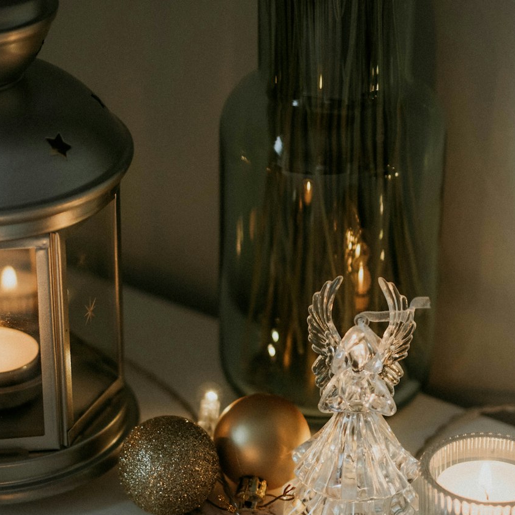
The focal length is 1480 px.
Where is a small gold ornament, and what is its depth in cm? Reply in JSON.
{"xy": [169, 465], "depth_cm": 55.6}
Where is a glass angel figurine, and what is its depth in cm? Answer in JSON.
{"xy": [356, 428], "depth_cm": 54.9}
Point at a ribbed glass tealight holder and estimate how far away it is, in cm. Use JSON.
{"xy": [487, 501], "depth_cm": 52.8}
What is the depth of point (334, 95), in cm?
58.1
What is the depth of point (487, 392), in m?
0.667
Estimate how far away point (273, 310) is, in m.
0.631
